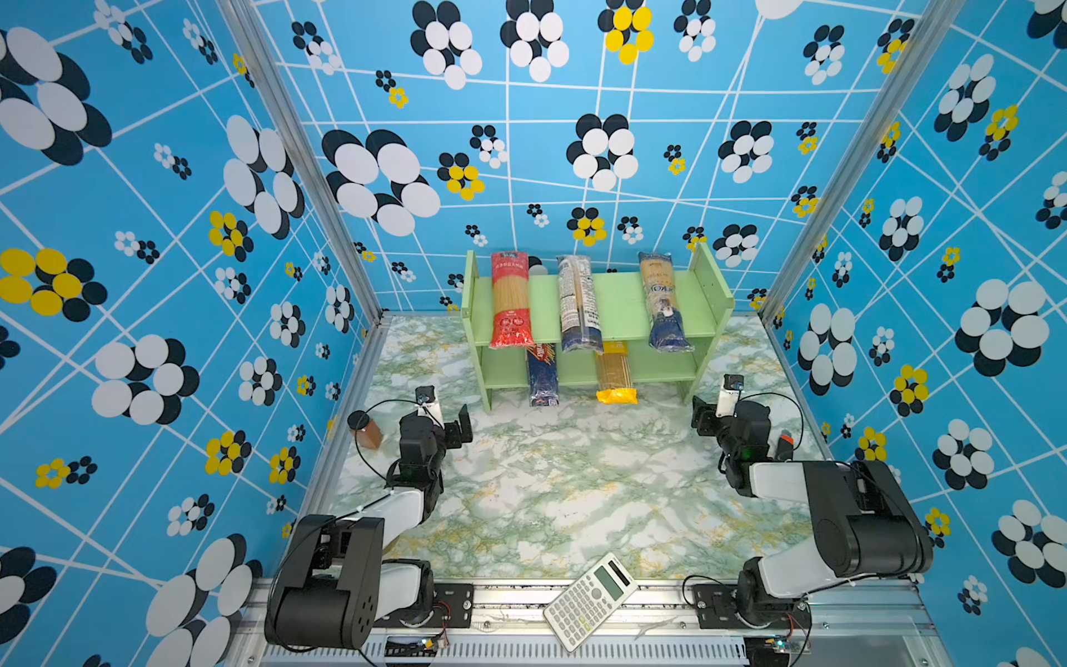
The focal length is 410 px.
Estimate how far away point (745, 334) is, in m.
1.170
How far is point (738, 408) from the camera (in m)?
0.746
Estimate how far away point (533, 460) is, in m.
0.932
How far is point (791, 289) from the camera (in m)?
1.141
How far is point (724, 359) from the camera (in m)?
1.116
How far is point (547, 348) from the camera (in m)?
0.932
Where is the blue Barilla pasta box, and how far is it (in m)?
(543, 376), 0.875 m
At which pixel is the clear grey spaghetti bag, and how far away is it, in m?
(580, 323), 0.786 m
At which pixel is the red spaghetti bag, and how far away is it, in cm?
(511, 320), 77.9 cm
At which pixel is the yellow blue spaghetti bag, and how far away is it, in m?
(667, 332), 0.762 m
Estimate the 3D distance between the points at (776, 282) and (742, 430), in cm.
61.8
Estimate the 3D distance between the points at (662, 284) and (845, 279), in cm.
45.8
